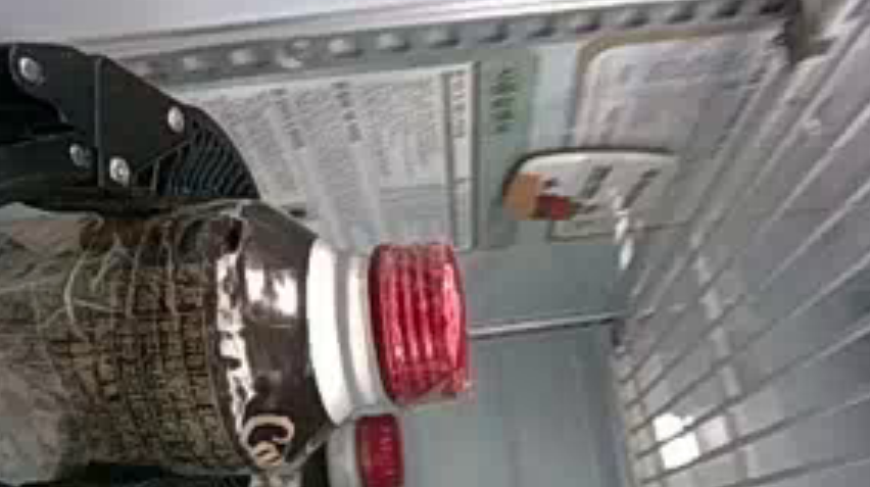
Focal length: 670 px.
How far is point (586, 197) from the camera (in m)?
0.28
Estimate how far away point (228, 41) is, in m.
0.18
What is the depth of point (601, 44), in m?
0.20
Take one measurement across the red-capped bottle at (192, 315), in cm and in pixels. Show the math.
True size: about 5.6 cm
Endpoints: (190, 207), (197, 473)
Size in pixels = sqrt((197 - 190)^2 + (473 - 207)^2) = 266 px
